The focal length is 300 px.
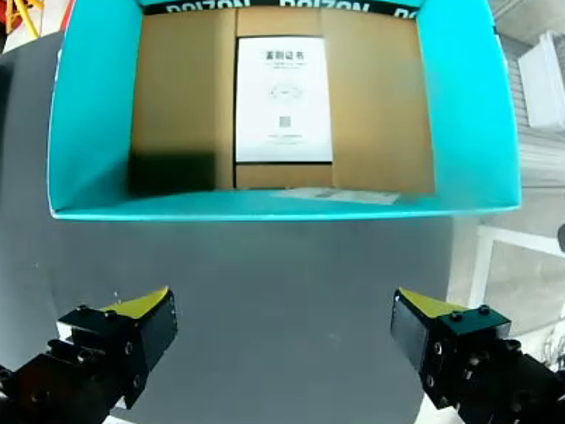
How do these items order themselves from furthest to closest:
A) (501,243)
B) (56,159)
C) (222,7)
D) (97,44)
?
(501,243), (222,7), (97,44), (56,159)

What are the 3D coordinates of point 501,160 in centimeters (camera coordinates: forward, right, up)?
(21.8, 20.3, 4.4)

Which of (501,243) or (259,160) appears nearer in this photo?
(259,160)

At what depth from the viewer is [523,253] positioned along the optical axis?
46.1 cm

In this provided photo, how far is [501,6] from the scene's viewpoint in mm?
345

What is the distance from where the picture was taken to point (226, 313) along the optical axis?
0.36 m

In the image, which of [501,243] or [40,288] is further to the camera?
[501,243]

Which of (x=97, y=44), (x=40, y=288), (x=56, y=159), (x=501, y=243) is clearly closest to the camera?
(x=56, y=159)

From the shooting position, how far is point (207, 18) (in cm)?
32.5

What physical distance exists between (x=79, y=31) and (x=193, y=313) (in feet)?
1.17

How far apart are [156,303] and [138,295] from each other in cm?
31.1

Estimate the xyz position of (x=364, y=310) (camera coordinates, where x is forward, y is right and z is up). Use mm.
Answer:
(360, 105, -130)

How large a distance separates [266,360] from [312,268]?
0.14 metres

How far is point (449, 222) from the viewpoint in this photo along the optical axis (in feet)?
1.16

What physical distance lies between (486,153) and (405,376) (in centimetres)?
33.4

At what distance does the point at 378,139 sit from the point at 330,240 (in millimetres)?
135

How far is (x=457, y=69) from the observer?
26.1 centimetres

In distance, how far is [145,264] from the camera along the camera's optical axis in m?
0.36

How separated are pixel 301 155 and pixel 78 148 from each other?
24.4 centimetres

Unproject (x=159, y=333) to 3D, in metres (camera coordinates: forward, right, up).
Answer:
(0.098, -0.046, -0.046)

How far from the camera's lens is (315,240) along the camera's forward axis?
35.3 centimetres

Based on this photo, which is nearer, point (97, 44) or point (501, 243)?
point (97, 44)

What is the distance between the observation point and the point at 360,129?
1.109ft
